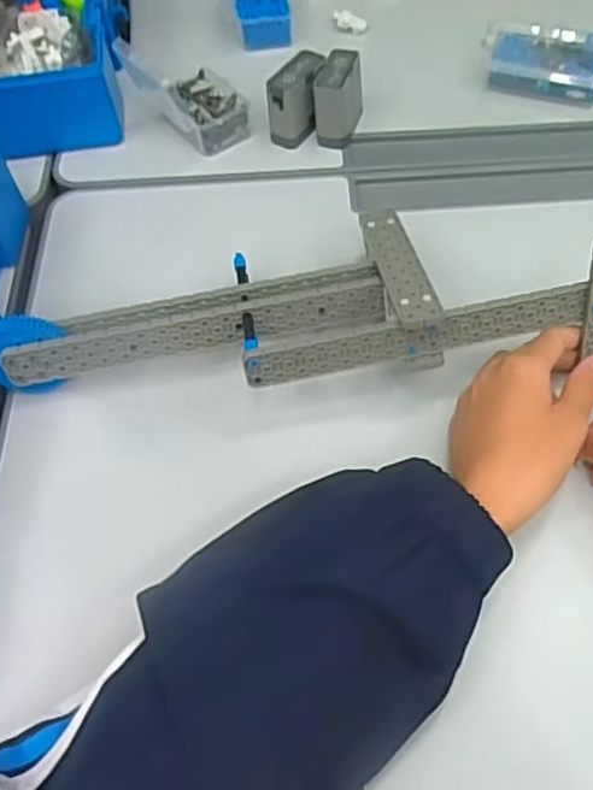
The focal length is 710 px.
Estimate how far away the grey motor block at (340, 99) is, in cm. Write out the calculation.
Edge pixels: (336, 49), (342, 148)
True size ≈ 7.8 cm
Apparent size = sqrt((342 - 336)^2 + (148 - 49)^2) = 99 px
Distance from the camera = focal length * true size / apparent size = 710 * 7.8 / 99 = 55.9 cm
